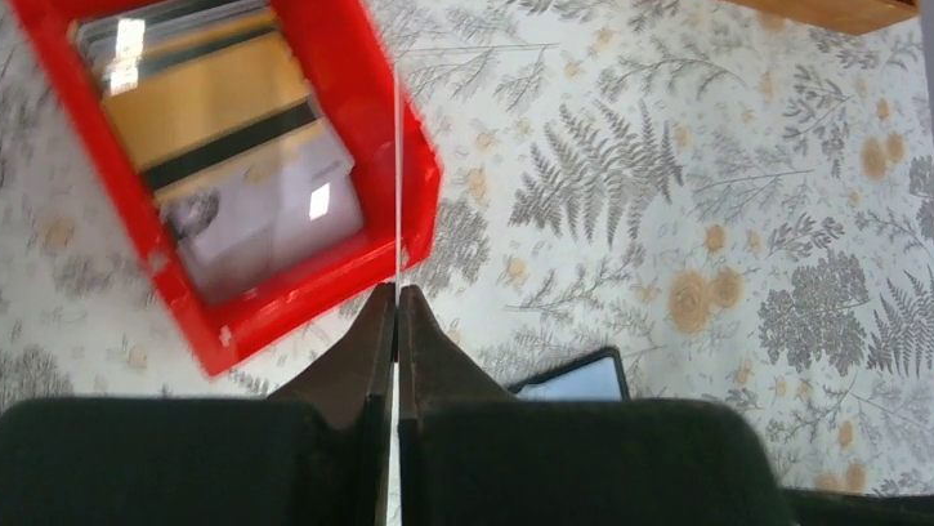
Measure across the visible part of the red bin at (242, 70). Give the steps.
Actual size ~ 11.6 cm
Opposite edges: (87, 150), (364, 9)
Size in the image = sqrt((364 - 87)**2 + (150 - 9)**2) = 311 px
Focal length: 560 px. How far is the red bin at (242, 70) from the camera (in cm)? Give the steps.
Depth = focal length * actual size / size in the image = 560 * 11.6 / 311 = 20.9 cm
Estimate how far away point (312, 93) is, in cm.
27.5
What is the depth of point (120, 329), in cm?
25.1
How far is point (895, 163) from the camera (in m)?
0.53
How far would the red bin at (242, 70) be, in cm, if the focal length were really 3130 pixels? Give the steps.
Depth = focal length * actual size / size in the image = 3130 * 11.6 / 311 = 116.7 cm
